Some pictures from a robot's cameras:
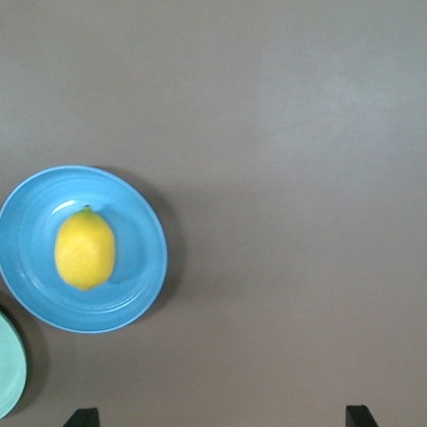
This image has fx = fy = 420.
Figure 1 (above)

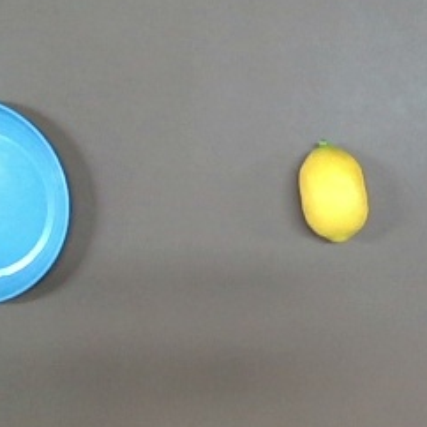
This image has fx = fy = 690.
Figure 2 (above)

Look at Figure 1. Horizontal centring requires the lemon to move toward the right.
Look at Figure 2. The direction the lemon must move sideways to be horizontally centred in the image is left.
